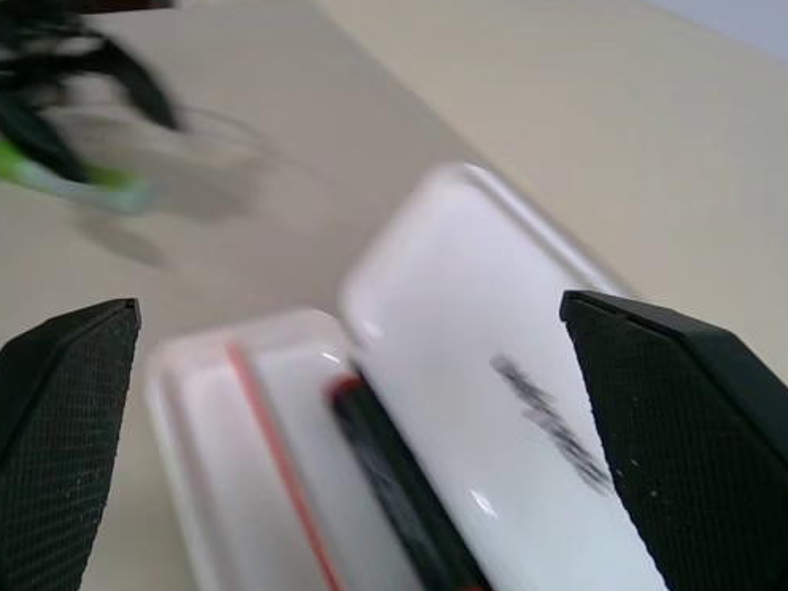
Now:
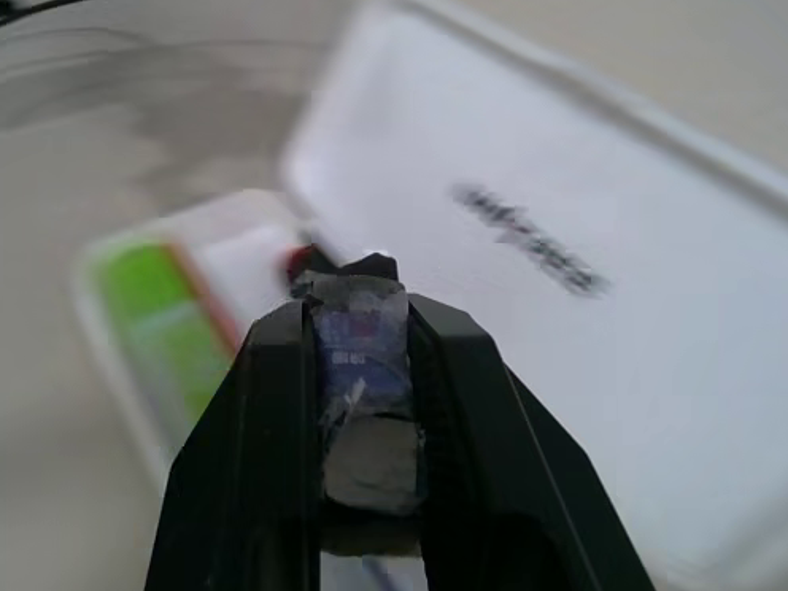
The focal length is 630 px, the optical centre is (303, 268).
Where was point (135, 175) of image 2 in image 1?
[209, 272]
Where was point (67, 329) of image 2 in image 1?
[136, 419]
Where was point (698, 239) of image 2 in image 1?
hidden
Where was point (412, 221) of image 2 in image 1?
[452, 376]
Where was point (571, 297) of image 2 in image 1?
[582, 485]
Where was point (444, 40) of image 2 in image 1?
[501, 219]
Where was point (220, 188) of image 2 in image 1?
[282, 296]
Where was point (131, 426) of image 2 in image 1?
[183, 523]
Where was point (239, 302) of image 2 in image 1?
[289, 419]
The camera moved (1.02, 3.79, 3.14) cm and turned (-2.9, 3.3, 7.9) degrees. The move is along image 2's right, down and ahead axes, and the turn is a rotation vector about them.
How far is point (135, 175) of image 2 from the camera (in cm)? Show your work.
Same point in image 1: (209, 272)
Lens distortion: small
Corrected for the turn = (209, 272) rotated by (2.9, -3.3, -7.9) degrees = (171, 256)
Shift in y = 256 - 175 = 81 px
Pixels from centre = 256 - 268 = -12 px
Depth = (focal length * move down - pixels from centre * move ahead) / shift = (630 * 3.79 - (-12) * 3.14) / 81 = (2387.7 - (-37.68)) / 81 = 2425.38 / 81 = 29.9 cm
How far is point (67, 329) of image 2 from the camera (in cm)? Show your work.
Same point in image 1: (136, 419)
Lens distortion: small
Corrected for the turn = (136, 419) rotated by (2.9, -3.3, -7.9) degrees = (119, 412)
Shift in y = 412 - 329 = 83 px
Pixels from centre = 412 - 268 = 144 px
Depth = (focal length * move down - pixels from centre * move ahead) / shift = (630 * 3.79 - 144 * 3.14) / 83 = (2387.7 - 452.16) / 83 = 1935.54 / 83 = 23.3 cm
